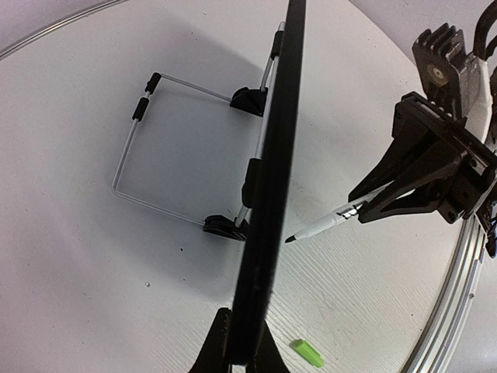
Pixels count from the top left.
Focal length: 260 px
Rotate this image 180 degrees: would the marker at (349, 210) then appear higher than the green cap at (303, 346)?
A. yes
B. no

B.

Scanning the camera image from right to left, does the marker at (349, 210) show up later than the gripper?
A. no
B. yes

A.

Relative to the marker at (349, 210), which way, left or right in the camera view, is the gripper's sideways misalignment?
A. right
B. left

B.

